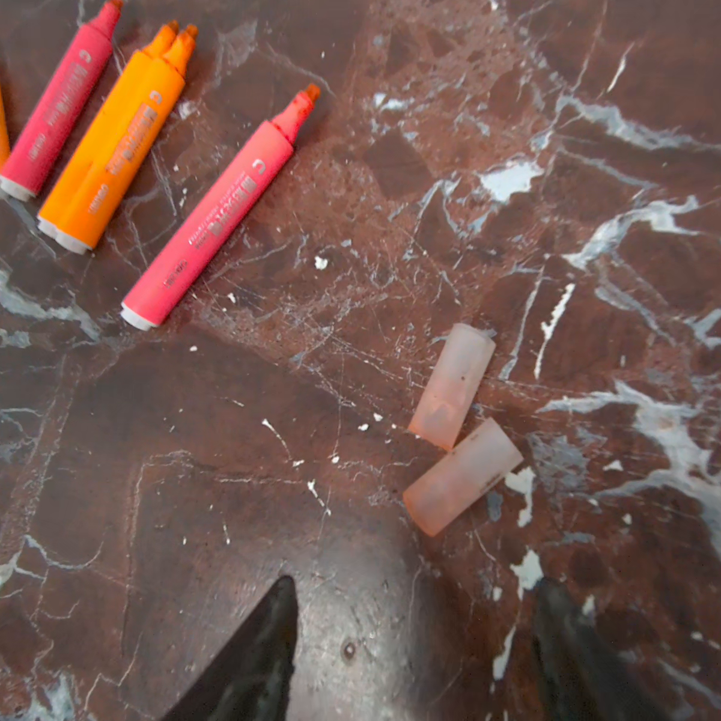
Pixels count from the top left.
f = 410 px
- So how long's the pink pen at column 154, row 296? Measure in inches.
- It comes to about 4.9 inches.
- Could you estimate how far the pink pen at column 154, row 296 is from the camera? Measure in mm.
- It's about 169 millimeters away.
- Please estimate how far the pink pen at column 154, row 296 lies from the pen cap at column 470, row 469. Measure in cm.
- Roughly 14.5 centimeters.
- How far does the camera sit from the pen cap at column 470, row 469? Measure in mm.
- The pen cap at column 470, row 469 sits about 118 millimeters away.
